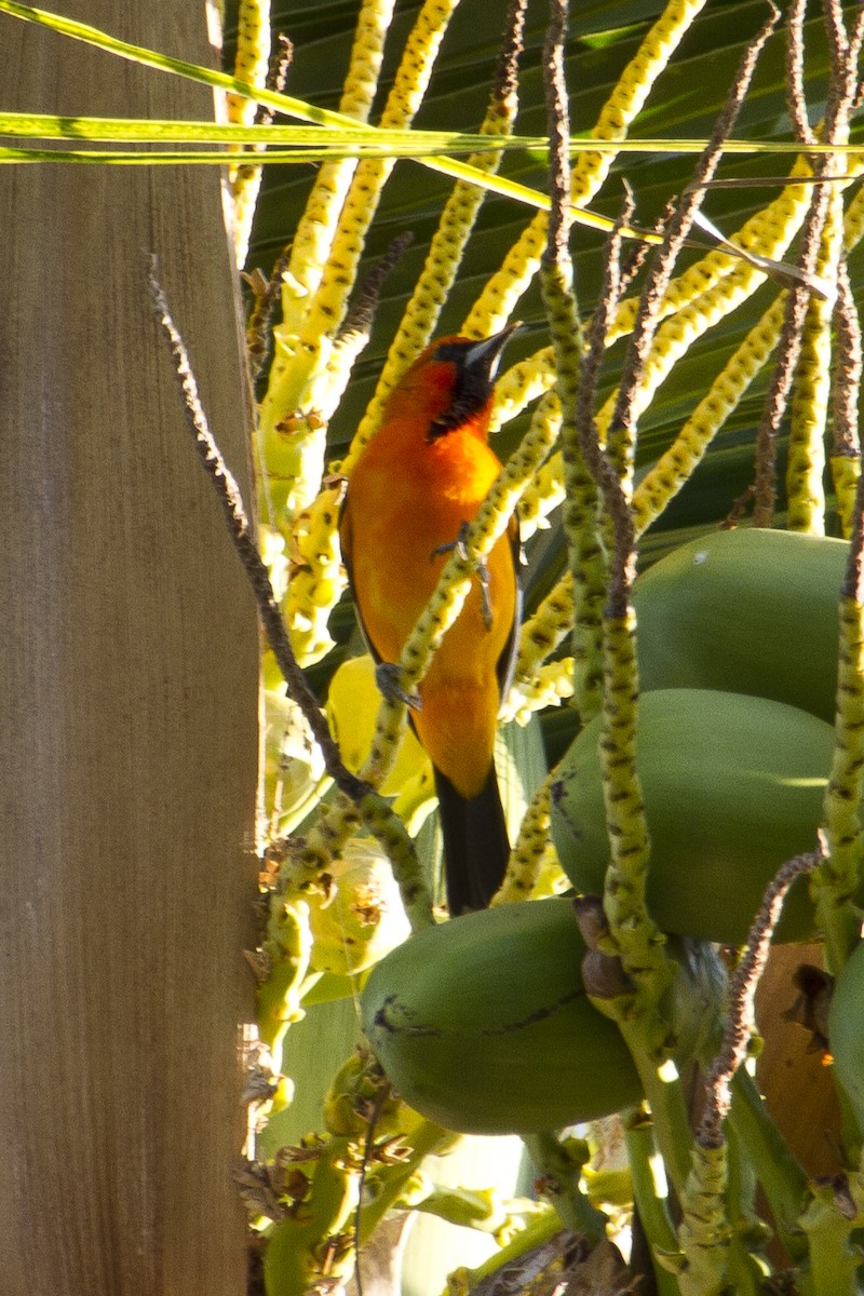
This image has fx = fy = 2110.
### Can you tell me whether the green palm fruit at (504, 1023) or pixel (66, 77) is closer to the camera?
green palm fruit at (504, 1023)

### Estimate the distance that separates the yellow flower spike at (577, 494) and pixel (66, 77). (Unit: centimeters)
40.8

### What distance is pixel (792, 780) from the camera at in centimeters?
59.6

### Say the depth of the yellow flower spike at (577, 494). (Unit: centimeters)
58.5

### Distance from the thin branch at (248, 552) to the green palm fruit at (504, 1023) in centimeters?
15.0

### From this vantage point, how far off is the thin branch at (248, 552) in centimeters?
59.3

